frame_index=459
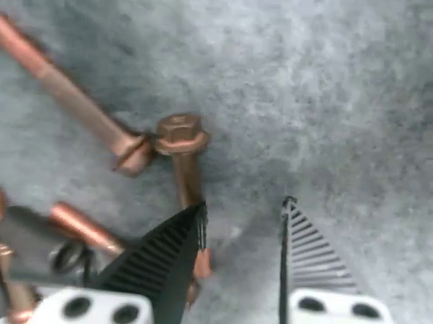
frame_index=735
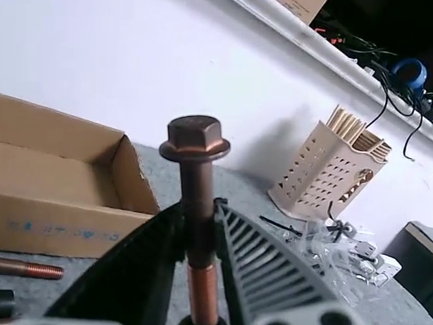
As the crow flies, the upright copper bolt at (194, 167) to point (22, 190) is 26 centimeters.
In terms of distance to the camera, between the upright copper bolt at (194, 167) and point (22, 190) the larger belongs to point (22, 190).
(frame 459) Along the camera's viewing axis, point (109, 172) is 13 centimeters out.
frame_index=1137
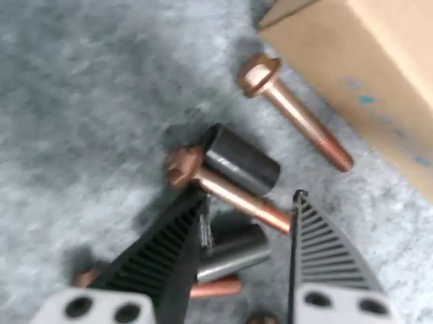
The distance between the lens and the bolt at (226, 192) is 13 centimeters.
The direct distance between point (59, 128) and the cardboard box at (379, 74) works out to 11 centimeters.
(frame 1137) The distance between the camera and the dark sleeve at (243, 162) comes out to 12 centimeters.
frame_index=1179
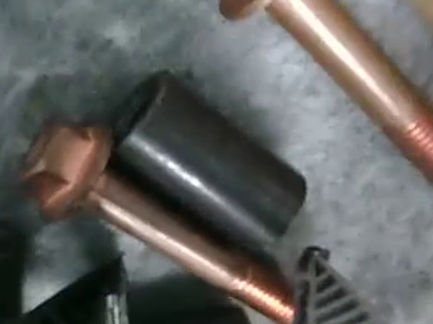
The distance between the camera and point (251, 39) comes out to 11 centimeters.
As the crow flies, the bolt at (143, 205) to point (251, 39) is 4 centimeters.
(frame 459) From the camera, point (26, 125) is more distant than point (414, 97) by 2 centimeters.
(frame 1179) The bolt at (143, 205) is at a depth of 11 centimeters.
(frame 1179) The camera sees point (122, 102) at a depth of 11 centimeters.
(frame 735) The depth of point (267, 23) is 52 centimeters.
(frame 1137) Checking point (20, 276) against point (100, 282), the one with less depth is point (100, 282).
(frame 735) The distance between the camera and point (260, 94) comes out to 60 centimeters.
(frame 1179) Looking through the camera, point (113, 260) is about 12 centimeters away.
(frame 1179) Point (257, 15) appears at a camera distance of 11 centimeters.
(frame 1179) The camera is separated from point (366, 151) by 12 centimeters.
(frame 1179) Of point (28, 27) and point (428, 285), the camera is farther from point (428, 285).
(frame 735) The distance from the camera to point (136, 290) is 9 centimeters.
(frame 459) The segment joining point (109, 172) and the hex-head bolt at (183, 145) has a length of 4 centimeters.
